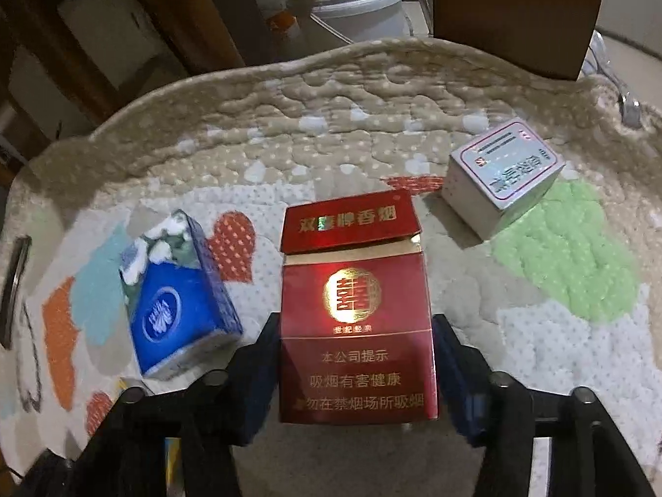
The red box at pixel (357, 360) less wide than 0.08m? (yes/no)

yes

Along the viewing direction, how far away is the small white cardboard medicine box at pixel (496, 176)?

about 0.112m

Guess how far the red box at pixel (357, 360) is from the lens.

about 0.097m

